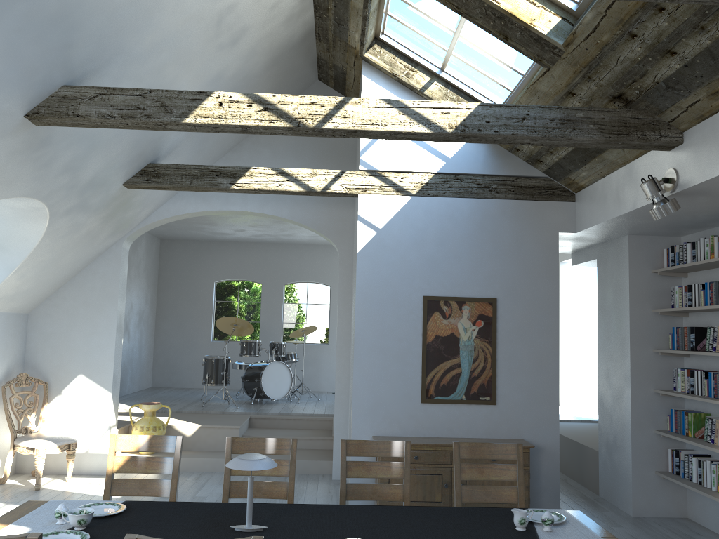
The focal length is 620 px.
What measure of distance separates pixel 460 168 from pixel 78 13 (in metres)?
3.76

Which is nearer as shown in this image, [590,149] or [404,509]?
[404,509]

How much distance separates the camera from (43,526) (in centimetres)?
299

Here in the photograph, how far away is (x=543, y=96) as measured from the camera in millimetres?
5024

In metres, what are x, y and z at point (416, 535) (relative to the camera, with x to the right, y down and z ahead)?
(0.27, 1.28, 2.99)

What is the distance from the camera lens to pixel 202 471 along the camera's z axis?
24.3ft

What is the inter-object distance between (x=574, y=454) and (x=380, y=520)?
16.7 feet

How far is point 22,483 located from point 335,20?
5782 mm

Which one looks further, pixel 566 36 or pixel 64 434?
pixel 64 434

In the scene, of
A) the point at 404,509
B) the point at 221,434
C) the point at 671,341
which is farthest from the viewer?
the point at 221,434

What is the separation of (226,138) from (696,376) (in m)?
5.42

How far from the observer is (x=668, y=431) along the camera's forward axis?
6081 mm

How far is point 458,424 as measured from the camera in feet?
19.9

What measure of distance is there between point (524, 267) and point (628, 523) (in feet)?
8.46

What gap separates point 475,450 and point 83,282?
522 centimetres

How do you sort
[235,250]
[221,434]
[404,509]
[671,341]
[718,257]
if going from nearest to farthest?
1. [404,509]
2. [718,257]
3. [671,341]
4. [221,434]
5. [235,250]

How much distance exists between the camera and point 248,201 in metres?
7.48

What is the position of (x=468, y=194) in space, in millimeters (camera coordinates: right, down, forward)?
(1107, -758, 6312)

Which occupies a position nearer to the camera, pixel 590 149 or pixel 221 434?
pixel 590 149

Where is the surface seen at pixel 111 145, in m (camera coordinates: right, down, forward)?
(-2.15, -1.07, 5.39)

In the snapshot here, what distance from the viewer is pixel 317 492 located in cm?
662

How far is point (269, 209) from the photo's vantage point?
24.6ft

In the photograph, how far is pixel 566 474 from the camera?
7.77 m
